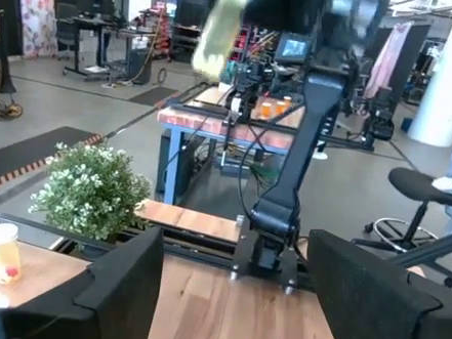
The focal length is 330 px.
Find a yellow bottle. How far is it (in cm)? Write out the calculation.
Location: (1, 235)
Endpoints: (1, 224), (5, 283)
Size in the image = √((5 − 1)² + (283 − 224)²) = 59 px
Actual size ≈ 6.3 cm
Distance = focal length × actual size ÷ size in the image = 330 × 6.3 ÷ 59 = 35.2 cm
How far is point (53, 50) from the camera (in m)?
5.83
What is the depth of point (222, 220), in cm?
79.8
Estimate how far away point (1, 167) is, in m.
2.55
